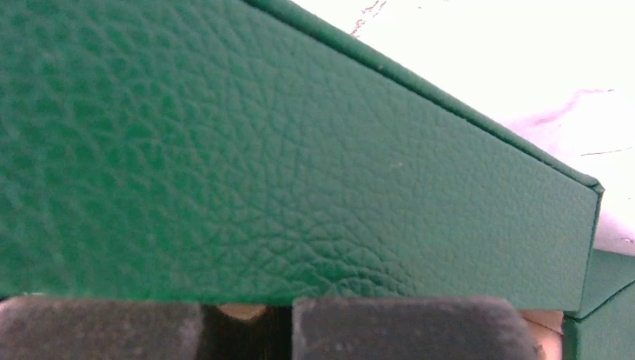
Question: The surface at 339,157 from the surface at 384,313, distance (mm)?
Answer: 34 mm

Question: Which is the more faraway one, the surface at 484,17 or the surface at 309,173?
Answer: The surface at 484,17

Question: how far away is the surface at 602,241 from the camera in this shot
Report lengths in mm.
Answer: 124 mm

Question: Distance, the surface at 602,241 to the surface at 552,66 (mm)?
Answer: 62 mm

